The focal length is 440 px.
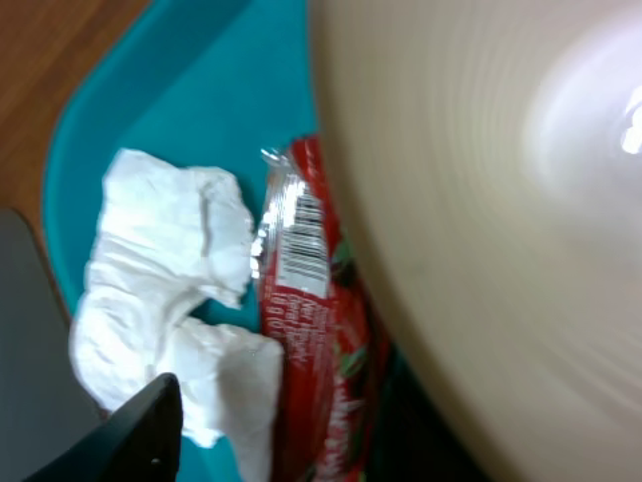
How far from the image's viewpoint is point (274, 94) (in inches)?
5.17

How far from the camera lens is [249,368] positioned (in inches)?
4.51

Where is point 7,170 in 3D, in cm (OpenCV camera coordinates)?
(-14.4, -3.2, 18.5)

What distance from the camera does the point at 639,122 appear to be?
98mm

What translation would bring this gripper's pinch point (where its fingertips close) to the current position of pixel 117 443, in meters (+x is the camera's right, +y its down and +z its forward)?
(-0.021, -0.005, -0.033)

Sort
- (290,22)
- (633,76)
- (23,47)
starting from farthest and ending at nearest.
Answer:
(23,47)
(290,22)
(633,76)

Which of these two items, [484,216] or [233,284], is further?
[233,284]

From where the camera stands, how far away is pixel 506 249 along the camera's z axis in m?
0.11

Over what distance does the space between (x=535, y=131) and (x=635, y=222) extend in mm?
29

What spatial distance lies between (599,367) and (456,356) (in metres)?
0.03

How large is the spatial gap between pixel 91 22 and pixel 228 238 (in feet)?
0.38

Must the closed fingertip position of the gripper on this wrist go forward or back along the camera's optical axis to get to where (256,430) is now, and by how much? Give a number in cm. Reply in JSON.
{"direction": "forward", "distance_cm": 2.0}

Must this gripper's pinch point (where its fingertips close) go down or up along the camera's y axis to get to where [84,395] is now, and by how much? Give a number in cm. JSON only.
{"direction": "down", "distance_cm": 2.6}

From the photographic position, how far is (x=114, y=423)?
6.8cm

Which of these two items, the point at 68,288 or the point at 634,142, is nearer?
the point at 634,142

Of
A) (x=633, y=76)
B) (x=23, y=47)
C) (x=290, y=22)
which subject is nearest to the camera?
(x=633, y=76)

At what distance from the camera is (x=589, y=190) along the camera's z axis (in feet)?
0.34

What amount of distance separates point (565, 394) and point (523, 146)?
58 millimetres

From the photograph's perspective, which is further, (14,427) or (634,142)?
(14,427)

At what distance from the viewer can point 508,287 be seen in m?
0.11

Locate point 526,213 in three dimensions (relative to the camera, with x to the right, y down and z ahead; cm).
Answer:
(4.8, -0.6, 10.7)

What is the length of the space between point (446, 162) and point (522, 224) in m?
0.02

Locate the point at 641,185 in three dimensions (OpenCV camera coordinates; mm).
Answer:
(68, -12, 98)

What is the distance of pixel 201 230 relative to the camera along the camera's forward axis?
5.12 inches

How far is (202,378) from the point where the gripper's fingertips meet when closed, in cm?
3.3

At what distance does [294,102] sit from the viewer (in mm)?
129

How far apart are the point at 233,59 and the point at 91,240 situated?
8.4 cm
